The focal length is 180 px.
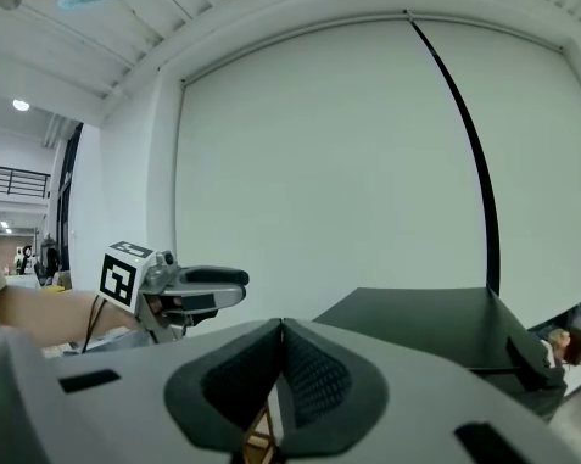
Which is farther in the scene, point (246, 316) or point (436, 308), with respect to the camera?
point (246, 316)

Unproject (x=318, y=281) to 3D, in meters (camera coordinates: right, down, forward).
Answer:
(0.132, 0.234, 0.845)

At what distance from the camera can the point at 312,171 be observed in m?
0.861

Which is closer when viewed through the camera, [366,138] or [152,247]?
[366,138]

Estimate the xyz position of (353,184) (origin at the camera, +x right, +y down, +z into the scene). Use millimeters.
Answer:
(291, -217, 808)

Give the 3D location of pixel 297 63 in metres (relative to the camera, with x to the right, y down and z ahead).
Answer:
(0.055, -1.030, 0.890)

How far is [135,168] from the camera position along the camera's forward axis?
0.968 m

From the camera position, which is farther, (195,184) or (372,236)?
(195,184)

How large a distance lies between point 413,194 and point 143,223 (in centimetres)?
145.4

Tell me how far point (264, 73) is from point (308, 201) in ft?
2.972

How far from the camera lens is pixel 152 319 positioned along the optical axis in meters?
0.188

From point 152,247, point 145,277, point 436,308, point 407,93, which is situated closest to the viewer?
point 145,277

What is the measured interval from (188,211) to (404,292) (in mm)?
1189

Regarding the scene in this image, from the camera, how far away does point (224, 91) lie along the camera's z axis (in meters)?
1.032

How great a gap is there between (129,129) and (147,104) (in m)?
0.264

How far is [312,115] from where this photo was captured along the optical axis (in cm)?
86.3

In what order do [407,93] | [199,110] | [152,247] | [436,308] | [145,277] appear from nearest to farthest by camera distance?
[145,277], [436,308], [407,93], [152,247], [199,110]

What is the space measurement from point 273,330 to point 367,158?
0.879 meters

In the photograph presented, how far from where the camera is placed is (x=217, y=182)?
3.323 feet

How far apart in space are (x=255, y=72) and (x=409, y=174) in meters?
1.132

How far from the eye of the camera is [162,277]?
0.210 m

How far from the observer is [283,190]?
0.899 m

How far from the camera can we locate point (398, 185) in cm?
75.4
